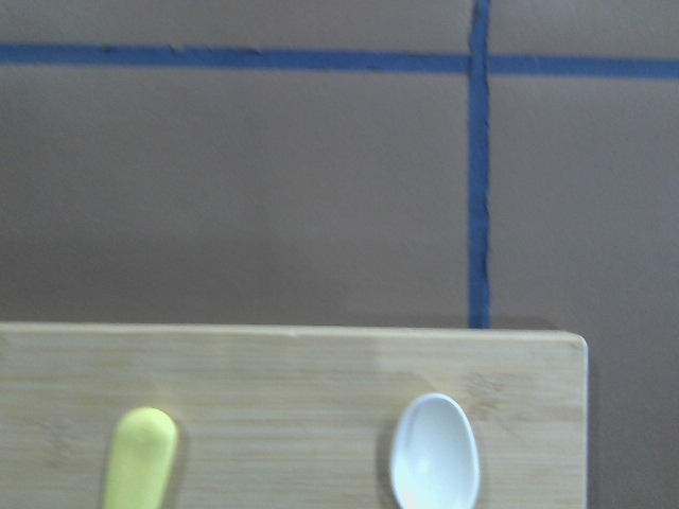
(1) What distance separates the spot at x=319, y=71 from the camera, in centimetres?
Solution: 21.7 centimetres
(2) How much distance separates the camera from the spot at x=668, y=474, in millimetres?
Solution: 216 millimetres
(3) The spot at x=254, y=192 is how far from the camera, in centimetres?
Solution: 21.4 centimetres
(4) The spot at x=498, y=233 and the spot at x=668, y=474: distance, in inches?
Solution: 5.1 inches
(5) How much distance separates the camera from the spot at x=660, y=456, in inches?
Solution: 8.5 inches
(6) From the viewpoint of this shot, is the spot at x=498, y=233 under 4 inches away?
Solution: no
